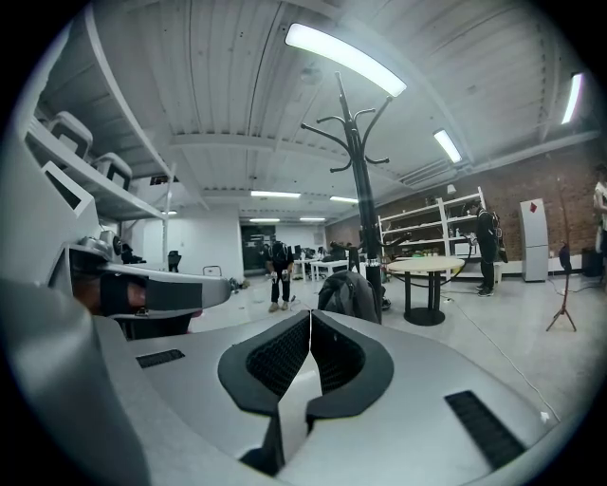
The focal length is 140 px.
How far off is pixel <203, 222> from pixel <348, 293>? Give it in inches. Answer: 200.8 inches.
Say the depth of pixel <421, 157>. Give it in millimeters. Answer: 2351 millimeters.
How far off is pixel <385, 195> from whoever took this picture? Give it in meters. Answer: 4.243 meters.
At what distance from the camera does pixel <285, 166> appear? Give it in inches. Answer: 108.2 inches.
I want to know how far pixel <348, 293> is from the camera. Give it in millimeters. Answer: 329 millimeters.
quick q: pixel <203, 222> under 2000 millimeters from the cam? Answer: No.
